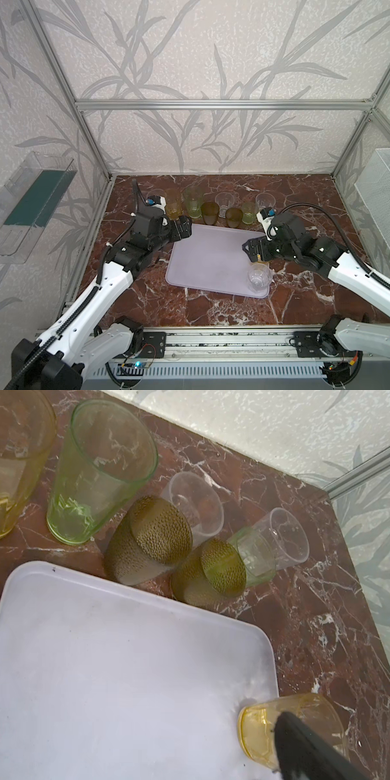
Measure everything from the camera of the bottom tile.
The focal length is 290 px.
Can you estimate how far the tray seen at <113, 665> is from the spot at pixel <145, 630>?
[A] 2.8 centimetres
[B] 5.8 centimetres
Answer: [B] 5.8 centimetres
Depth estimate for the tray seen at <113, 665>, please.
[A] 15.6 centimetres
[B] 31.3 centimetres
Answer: [B] 31.3 centimetres
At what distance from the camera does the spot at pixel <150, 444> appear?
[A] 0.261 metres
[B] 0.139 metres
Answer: [A] 0.261 metres
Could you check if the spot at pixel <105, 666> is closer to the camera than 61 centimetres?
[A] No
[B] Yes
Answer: [B] Yes
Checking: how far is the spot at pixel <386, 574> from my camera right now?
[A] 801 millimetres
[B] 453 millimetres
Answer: [A] 801 millimetres
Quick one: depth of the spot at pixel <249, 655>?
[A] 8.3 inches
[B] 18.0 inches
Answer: [B] 18.0 inches
